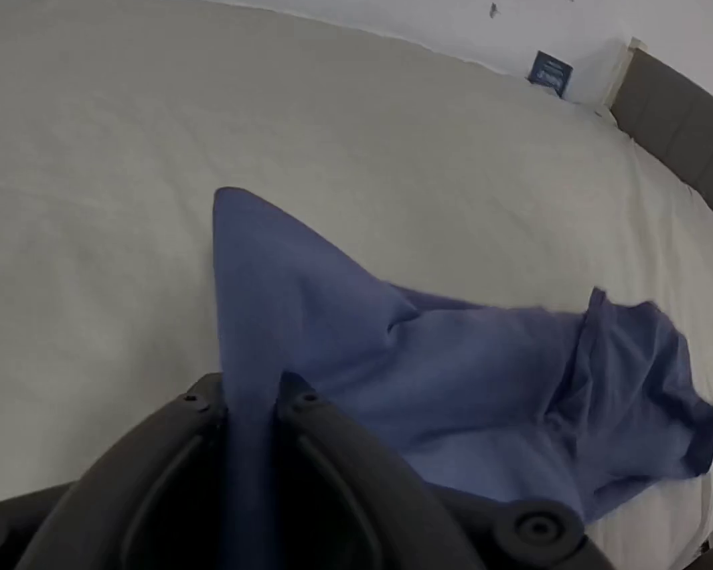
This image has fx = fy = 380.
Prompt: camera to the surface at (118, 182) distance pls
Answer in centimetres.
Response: 22.5 centimetres.

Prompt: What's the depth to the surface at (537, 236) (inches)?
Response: 14.8 inches.

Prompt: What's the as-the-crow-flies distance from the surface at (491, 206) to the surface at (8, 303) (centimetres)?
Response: 41.4 centimetres.

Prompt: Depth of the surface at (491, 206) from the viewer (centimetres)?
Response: 38.1 centimetres.

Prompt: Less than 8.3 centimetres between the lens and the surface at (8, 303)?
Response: No.

